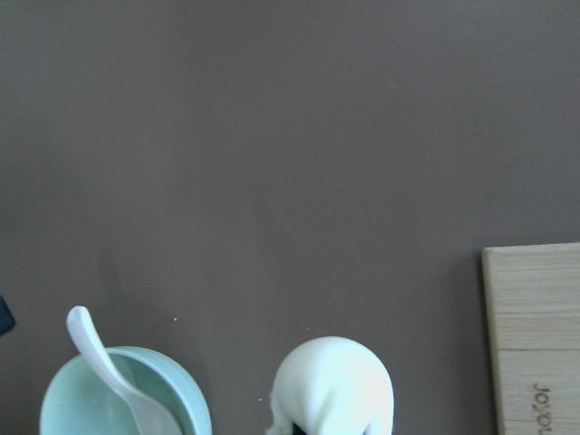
Depth check: which is nearer the camera, the spot at pixel x=140, y=29 or the spot at pixel x=367, y=357?
the spot at pixel x=367, y=357
What's the camera depth reading for the spot at pixel x=349, y=392, in metres?
~0.142 metres
Where along the depth axis is the spot at pixel x=304, y=19, counting from the camera, in metres?
~0.315 metres
What is the depth value of the spot at pixel x=160, y=88, in metres?
~0.347 metres
